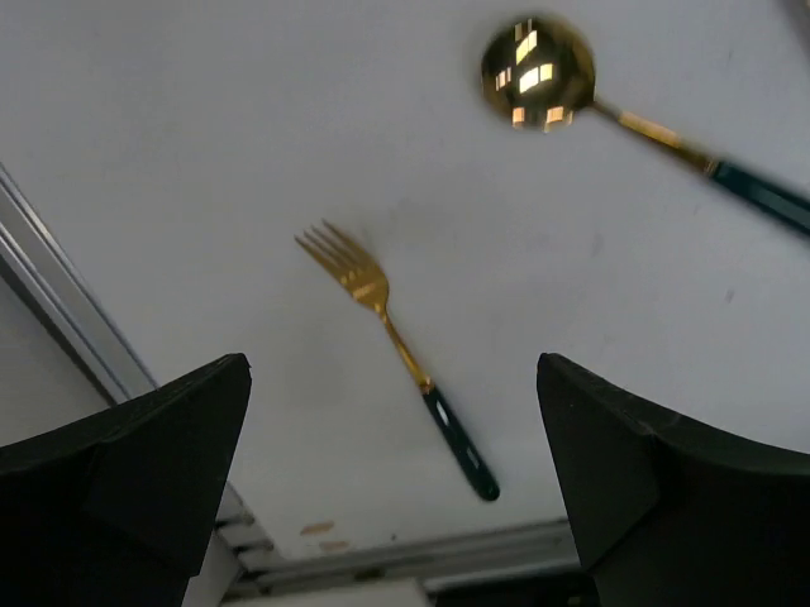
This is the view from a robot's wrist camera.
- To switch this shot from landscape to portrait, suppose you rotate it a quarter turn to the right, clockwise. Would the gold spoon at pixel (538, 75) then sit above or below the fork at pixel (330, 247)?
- Below
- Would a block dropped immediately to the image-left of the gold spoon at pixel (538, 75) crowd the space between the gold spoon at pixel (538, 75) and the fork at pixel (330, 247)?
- Yes
